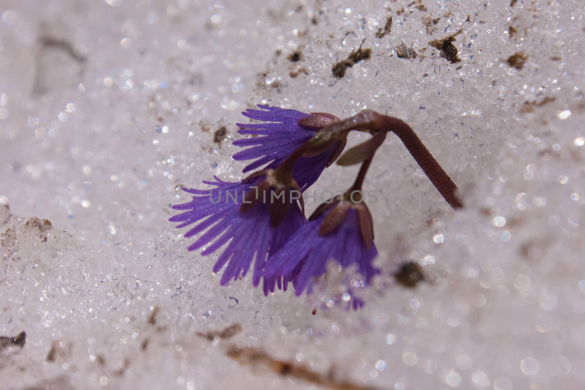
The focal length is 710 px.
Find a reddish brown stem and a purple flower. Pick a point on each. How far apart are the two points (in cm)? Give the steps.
Reddish brown stem: at (423, 159), depth ≈ 9.8 cm
Purple flower: at (235, 227), depth ≈ 9.4 cm
Difference across the image ≈ 2.7 cm
Depth difference = 9.8 - 9.4 = 0.4 cm
Straight-line distance = √(difference across the image² + depth difference²) = √(2.7² + 0.4²) = 2.7 cm
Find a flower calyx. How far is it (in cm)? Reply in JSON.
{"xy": [341, 212], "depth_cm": 9.1}
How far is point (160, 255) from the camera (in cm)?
10.9
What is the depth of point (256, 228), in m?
0.094
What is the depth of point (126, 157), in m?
0.130
